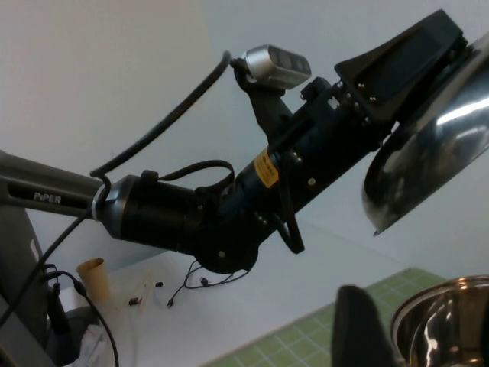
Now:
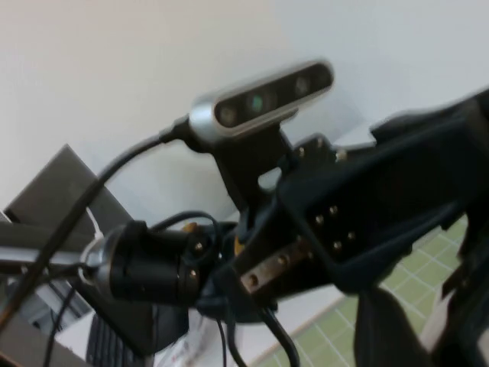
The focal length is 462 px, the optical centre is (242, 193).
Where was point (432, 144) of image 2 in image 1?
moved
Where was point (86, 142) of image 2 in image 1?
[30, 140]
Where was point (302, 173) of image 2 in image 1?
moved
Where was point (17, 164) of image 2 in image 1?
out of view
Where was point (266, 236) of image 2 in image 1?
moved
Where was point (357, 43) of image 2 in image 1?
hidden
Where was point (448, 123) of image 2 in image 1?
moved
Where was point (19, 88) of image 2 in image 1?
out of view
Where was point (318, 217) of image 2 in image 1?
moved
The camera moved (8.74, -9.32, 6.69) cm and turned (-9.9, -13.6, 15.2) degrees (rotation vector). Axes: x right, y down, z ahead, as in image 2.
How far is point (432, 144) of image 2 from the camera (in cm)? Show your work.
In image 1: it moved, so can't triangulate
Depth ~ 14.6 cm
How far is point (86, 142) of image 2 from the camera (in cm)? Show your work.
In image 1: (30, 140)
Lens distortion: small
Corrected for the turn = (30, 140) rotated by (9.9, 13.6, -15.2) degrees = (131, 106)
Shift in x = 131 - 86 = 45 px
Pixels from centre = 131 - 242 = -111 px
Depth = (focal length * move right - pixels from centre * move ahead) / shift = (462 * 8.74 - (-111) * 6.69) / 45 = (4037.88 - (-742.59)) / 45 = 4780.47 / 45 = 106.2 cm
